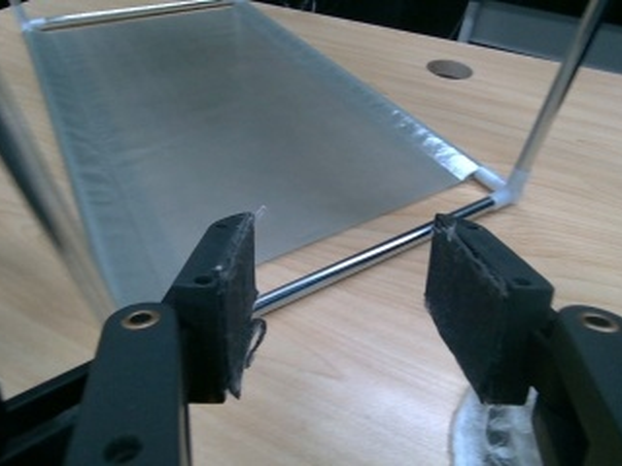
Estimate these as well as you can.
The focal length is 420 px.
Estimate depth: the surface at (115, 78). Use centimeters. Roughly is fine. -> I'd estimate 41 cm.
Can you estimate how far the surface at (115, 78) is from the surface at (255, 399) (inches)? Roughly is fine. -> I'd say 14 in.
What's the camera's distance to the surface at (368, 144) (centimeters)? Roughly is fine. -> Around 34 cm.
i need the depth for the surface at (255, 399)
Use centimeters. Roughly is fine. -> About 19 cm.
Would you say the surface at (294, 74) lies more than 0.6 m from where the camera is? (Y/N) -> N
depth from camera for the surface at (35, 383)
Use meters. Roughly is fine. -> Its depth is about 0.19 m.
